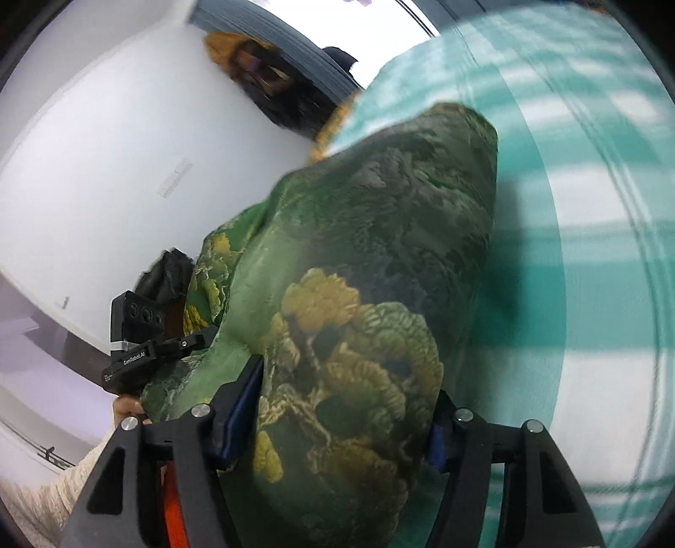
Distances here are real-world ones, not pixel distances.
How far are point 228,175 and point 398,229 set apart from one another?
205.5 centimetres

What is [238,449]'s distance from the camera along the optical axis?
0.072 meters

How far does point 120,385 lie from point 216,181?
188.4cm

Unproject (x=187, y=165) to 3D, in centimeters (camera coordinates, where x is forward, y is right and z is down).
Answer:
(153.4, -108.2, -94.5)

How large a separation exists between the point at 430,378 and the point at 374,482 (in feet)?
0.137

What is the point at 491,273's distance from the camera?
0.183 m

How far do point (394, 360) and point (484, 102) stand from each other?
17.13 inches

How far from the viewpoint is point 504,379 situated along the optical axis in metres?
0.141

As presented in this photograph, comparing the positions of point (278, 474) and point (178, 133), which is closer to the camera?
point (278, 474)

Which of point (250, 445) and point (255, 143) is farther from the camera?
point (255, 143)

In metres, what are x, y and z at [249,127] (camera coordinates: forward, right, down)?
(1.824, -0.730, -1.430)

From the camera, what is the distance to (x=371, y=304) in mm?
86

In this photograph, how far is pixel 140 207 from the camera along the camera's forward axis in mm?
1331

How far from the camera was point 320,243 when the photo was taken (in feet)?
0.323

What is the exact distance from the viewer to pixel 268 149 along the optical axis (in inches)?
76.95

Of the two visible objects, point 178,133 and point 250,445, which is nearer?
point 250,445

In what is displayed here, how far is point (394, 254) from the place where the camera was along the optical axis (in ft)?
0.303
